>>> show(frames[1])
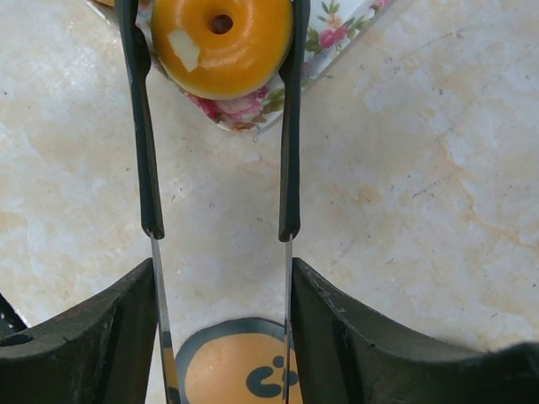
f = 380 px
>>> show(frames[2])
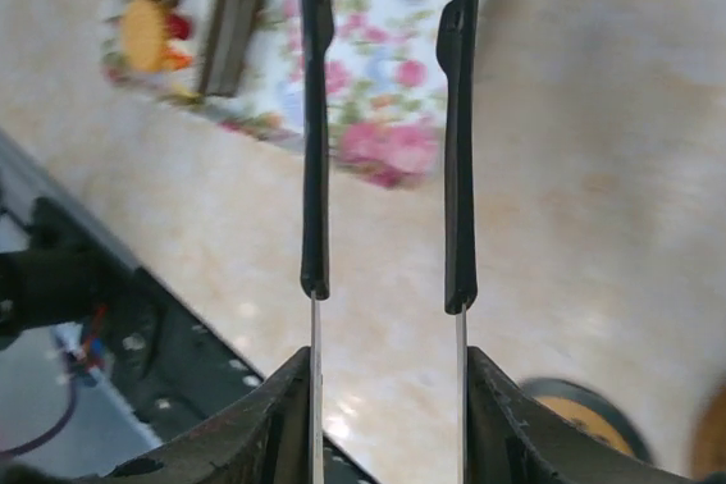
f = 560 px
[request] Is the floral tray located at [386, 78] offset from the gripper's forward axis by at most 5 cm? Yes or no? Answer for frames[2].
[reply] Yes
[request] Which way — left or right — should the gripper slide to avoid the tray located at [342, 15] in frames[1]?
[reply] Left
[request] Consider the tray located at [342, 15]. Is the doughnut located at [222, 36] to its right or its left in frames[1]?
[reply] Left
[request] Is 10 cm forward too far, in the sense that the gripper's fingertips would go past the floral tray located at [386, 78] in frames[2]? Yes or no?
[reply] No
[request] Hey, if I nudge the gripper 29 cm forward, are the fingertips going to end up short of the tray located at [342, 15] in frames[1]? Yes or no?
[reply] No
